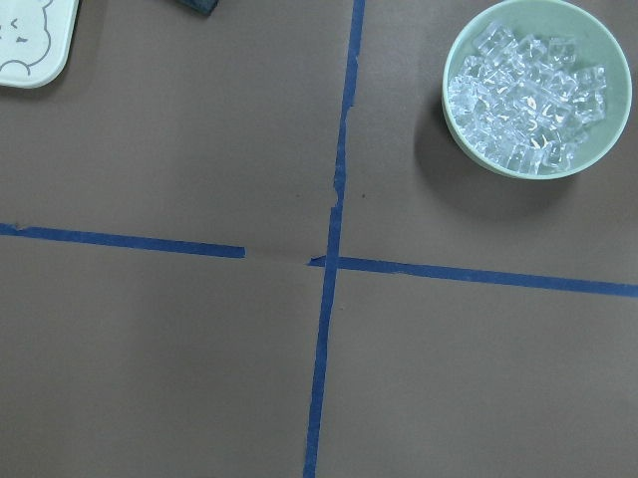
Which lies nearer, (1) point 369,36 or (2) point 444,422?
(2) point 444,422

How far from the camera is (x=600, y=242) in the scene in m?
0.378

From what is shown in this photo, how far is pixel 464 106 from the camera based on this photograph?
1.156 feet

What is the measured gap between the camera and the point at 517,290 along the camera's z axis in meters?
0.376

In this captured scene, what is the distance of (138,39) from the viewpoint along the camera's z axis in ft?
1.301

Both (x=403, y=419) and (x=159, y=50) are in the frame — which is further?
(x=159, y=50)

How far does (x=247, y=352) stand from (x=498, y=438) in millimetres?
213

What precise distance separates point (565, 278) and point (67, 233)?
1.356ft

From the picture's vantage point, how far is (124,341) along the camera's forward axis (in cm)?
37.8

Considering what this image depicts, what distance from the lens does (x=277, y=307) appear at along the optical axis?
37.8 centimetres

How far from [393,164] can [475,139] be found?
6.8cm

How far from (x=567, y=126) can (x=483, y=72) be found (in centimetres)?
7.6

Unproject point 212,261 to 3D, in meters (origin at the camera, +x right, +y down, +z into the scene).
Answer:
(-0.089, 0.020, 0.382)

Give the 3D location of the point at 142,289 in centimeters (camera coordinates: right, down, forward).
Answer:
(-14.7, 4.3, 38.1)

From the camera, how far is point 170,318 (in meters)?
0.379

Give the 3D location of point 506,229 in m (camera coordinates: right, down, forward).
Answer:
(0.154, -0.007, 0.380)

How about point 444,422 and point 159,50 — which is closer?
point 444,422

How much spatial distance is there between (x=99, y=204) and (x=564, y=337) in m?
0.398

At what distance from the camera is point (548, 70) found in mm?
355

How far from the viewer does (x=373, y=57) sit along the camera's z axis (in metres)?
0.392

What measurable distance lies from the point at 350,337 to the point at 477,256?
123 millimetres
